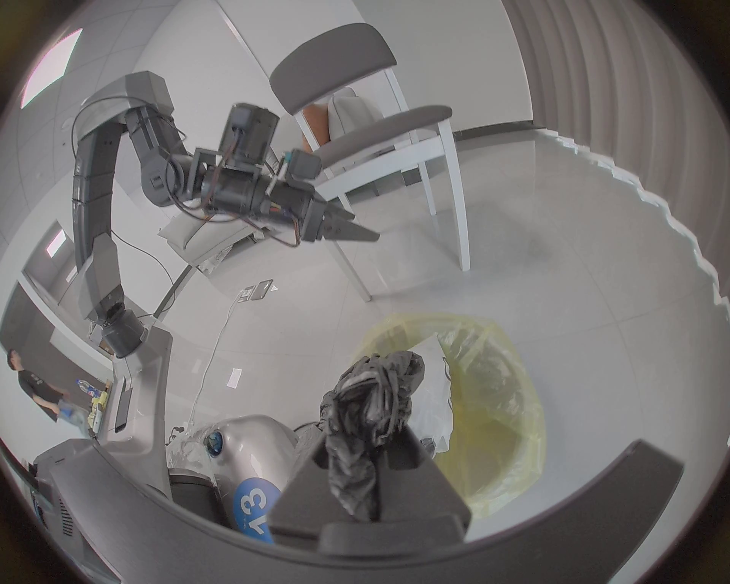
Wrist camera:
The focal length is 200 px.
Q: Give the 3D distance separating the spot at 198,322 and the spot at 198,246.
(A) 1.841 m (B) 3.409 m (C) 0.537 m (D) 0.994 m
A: D
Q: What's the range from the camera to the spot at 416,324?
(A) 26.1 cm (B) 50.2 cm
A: A
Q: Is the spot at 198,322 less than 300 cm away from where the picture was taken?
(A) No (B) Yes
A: B
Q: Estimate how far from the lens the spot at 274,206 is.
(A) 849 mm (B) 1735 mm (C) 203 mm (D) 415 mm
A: C
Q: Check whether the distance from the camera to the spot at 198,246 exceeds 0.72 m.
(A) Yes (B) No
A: A
